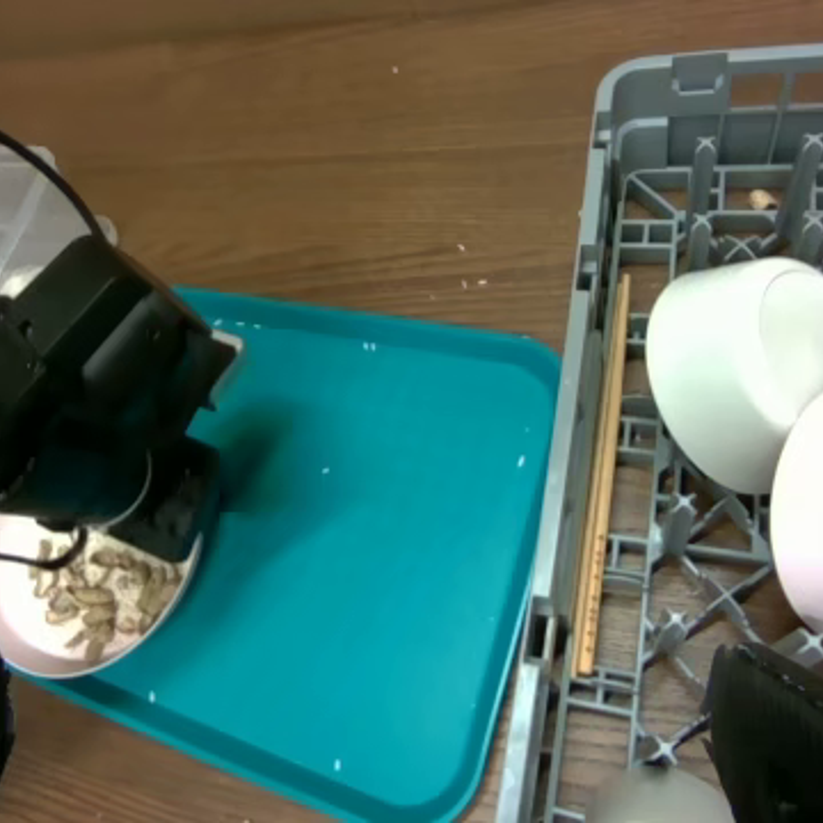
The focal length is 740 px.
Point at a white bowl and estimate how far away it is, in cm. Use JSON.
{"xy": [760, 341], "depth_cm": 32.3}
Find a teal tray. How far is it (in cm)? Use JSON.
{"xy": [316, 675], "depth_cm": 44.2}
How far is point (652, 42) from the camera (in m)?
0.571
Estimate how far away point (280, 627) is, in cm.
46.2
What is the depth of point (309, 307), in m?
0.545
